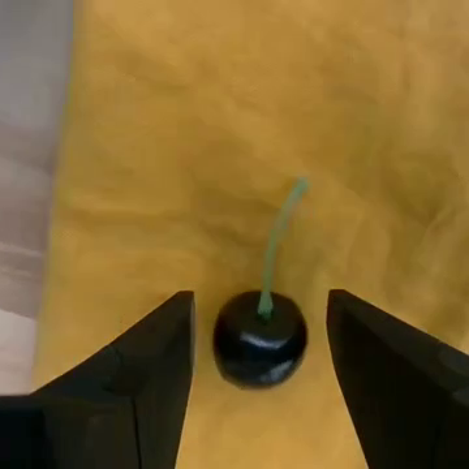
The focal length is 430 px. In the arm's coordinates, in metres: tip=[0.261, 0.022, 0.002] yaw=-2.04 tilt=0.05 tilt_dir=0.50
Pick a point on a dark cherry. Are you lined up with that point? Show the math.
Dark cherry: pixel (259, 335)
Spot straight below the gripper: (268, 308)
Error right in the image ≈ -0.002 m
Error up in the image ≈ -0.005 m
Image right, in the arm's axes = (cos(yaw), sin(yaw)) = (cos(-2.04), sin(-2.04)) = (-0.452, -0.892)
Image up, in the arm's axes = (-sin(yaw), cos(yaw)) = (0.892, -0.452)
Move = error right × image right + error up × image up = -0.002 × (-0.452, -0.892) + (-0.005) × (0.892, -0.452) = (-0.004, 0.004) m
New position = tip + move = (0.261, 0.022) + (-0.004, 0.004) = (0.257, 0.026) m
Distance to move = √((-0.004)² + 0.004²) = 0.006 m
Lined up (within 0.02 m)? 0.006 < 0.02, so yes
